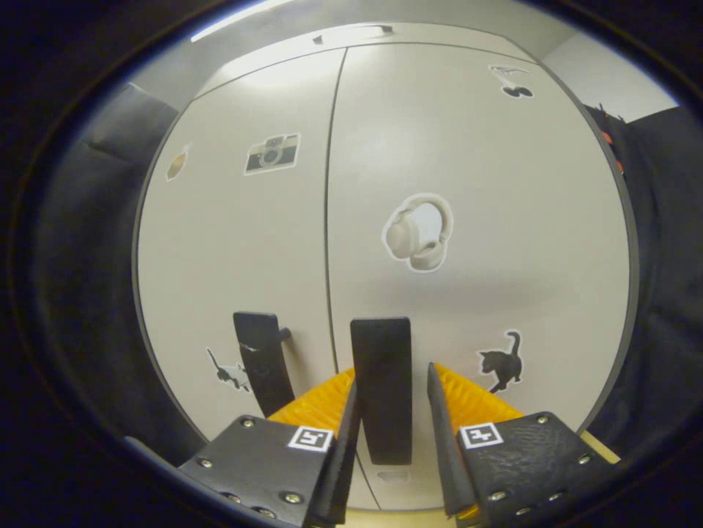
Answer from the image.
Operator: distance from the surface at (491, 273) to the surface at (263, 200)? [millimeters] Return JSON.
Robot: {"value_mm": 172}
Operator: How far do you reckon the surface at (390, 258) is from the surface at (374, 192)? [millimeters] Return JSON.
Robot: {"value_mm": 50}
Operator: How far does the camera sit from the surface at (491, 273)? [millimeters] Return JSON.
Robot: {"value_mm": 130}
